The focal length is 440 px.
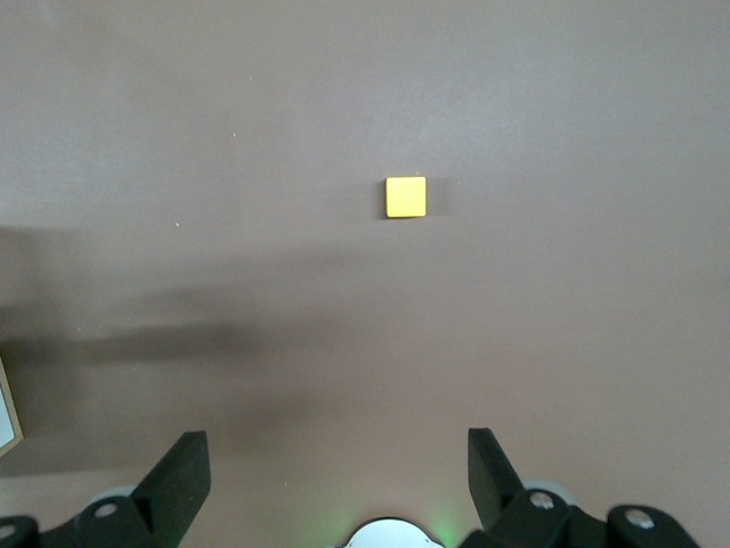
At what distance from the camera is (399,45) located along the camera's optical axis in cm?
57.2

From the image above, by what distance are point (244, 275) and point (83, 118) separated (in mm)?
306

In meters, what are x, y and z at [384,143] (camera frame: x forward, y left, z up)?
(0.599, -0.023, 0.180)

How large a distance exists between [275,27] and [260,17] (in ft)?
0.075

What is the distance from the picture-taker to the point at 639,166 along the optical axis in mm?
595

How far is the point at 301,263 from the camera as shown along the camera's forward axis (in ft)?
2.089

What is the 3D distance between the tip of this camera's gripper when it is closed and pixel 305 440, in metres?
0.575

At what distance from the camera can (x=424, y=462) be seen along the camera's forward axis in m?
0.698

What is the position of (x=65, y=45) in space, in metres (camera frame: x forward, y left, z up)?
(0.583, 0.403, 0.307)

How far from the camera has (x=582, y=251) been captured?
0.621 m

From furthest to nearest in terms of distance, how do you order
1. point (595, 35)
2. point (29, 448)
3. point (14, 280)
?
point (29, 448) → point (14, 280) → point (595, 35)

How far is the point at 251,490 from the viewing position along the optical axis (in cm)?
71.7

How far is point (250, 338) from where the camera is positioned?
26.09 inches

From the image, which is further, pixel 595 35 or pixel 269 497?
pixel 269 497

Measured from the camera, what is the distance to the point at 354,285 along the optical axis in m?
0.641

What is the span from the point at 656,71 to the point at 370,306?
0.492 m

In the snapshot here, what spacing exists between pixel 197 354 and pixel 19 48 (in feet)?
1.567

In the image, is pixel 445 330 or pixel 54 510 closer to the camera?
pixel 445 330

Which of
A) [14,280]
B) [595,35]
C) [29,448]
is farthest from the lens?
[29,448]

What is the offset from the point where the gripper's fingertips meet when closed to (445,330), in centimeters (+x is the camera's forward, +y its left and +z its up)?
(48.8, -12.5, -2.1)

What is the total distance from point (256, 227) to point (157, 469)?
531 millimetres

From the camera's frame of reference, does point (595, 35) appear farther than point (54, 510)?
No

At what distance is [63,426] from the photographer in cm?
70.2

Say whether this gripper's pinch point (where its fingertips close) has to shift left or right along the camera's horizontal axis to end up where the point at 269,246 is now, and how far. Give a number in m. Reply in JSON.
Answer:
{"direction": "left", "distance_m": 0.130}

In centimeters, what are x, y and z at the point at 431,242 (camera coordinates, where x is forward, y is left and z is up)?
(62.5, -9.0, 4.7)

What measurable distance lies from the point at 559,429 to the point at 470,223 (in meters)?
0.353

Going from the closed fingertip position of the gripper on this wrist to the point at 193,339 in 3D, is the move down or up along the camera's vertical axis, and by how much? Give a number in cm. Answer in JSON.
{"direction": "down", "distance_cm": 3.7}
